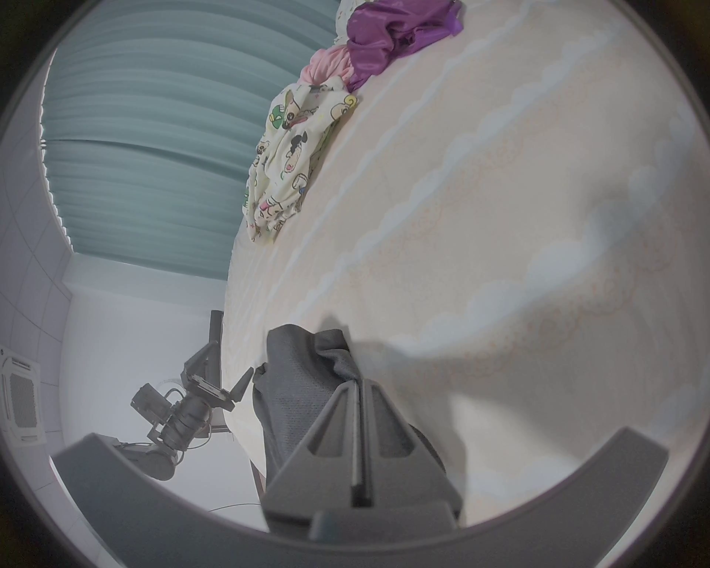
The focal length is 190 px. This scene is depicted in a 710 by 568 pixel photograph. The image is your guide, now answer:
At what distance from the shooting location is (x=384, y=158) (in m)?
0.135

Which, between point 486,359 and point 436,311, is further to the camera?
point 436,311

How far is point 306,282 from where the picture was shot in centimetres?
20.8

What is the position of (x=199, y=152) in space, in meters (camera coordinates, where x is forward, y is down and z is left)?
(1.008, -0.996, 1.169)

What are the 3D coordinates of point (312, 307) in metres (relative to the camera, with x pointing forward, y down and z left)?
(0.187, 0.023, 0.041)

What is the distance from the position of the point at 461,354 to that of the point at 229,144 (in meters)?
1.744

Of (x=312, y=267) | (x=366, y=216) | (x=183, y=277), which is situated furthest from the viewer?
(x=183, y=277)

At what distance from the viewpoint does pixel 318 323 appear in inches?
6.89

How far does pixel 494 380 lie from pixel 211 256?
268.0 cm

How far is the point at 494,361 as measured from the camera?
65 mm

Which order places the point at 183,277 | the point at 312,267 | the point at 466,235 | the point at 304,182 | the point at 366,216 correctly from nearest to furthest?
the point at 466,235 → the point at 366,216 → the point at 312,267 → the point at 304,182 → the point at 183,277

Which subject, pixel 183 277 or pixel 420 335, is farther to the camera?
pixel 183 277

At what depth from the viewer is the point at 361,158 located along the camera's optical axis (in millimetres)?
159

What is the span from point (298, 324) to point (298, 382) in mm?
100

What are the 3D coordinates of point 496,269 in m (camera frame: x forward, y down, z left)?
(0.070, -0.006, -0.060)

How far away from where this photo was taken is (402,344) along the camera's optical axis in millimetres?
103

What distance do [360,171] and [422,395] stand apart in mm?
177

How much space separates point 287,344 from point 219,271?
2808 mm

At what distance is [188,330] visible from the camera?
197.0 centimetres

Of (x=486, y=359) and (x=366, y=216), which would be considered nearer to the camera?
(x=486, y=359)

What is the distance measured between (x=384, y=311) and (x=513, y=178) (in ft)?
0.325

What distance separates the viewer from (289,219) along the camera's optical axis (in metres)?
0.296

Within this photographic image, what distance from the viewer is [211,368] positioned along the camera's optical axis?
1866 mm
